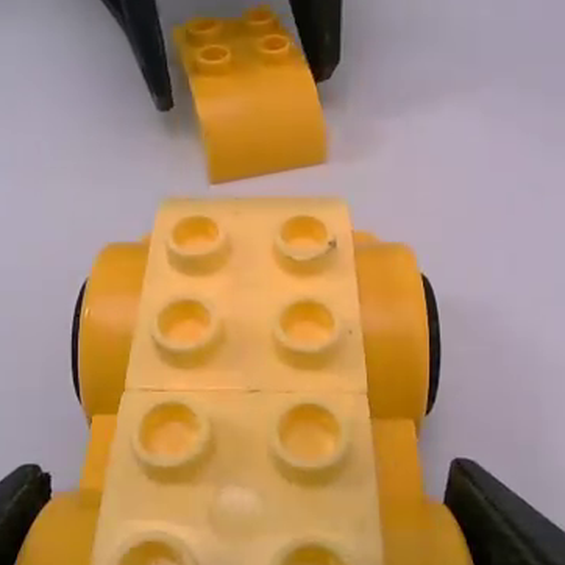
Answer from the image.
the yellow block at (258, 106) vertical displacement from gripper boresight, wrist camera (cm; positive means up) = +4
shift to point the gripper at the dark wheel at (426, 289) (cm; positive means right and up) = [+3, +3]
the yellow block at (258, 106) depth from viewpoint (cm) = 16
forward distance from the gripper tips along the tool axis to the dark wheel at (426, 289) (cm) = 2
